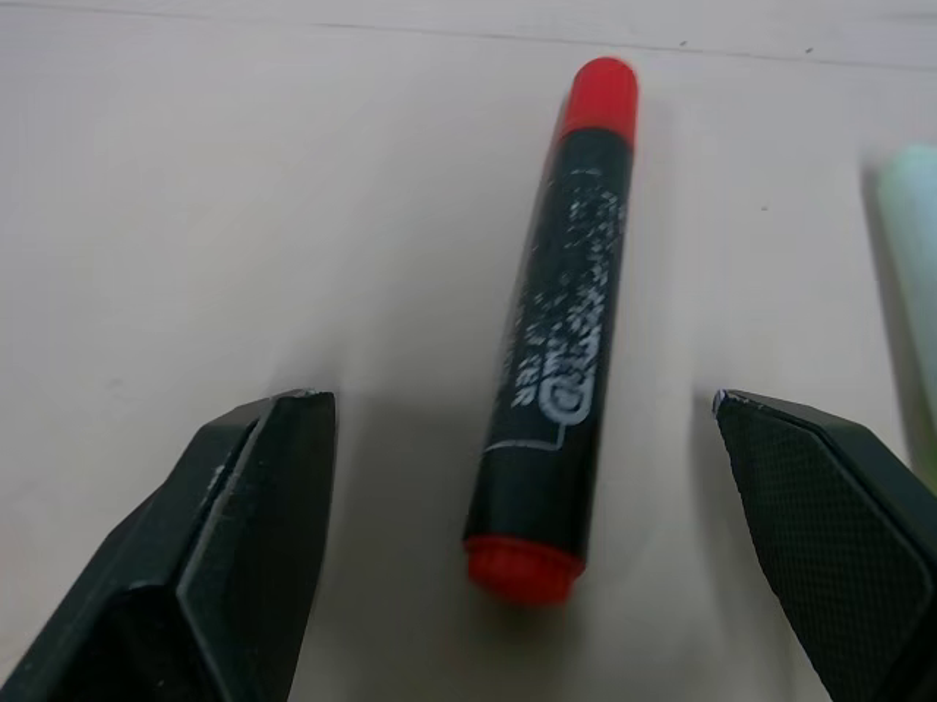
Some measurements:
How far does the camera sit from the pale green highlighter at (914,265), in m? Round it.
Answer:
0.12
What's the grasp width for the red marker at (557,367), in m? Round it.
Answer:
0.02
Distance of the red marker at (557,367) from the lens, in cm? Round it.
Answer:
9
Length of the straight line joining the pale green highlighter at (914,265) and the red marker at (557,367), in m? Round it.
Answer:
0.09
